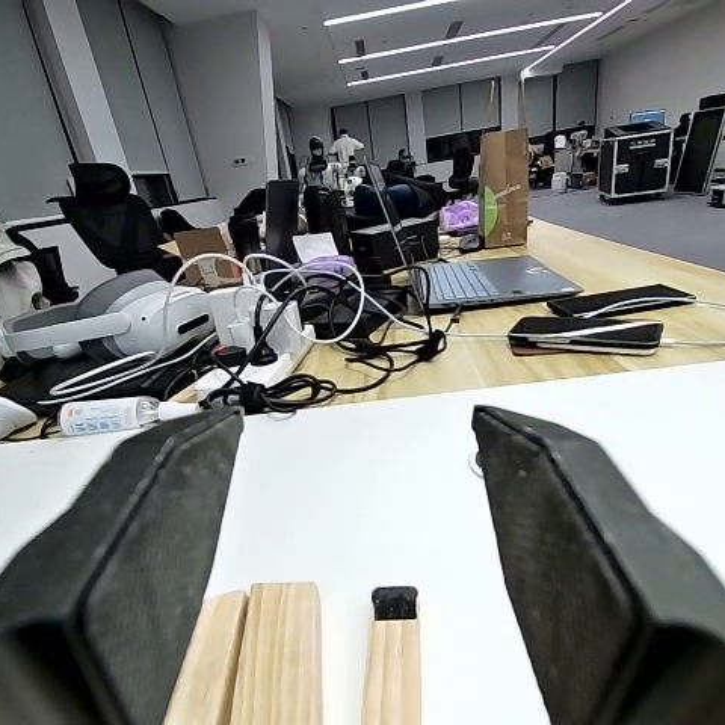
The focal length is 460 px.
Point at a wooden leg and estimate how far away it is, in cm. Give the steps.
Position in the image: (281, 660)
Edges: (242, 654), (319, 654)
Apparent size = 319 − 242 = 77 px
Physical size ≈ 3.5 cm
Depth = focal length × physical size / apparent size = 460 × 3.5 / 77 = 20.9 cm
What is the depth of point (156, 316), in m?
0.578
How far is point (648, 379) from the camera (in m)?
0.427
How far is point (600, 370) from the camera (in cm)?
47.2
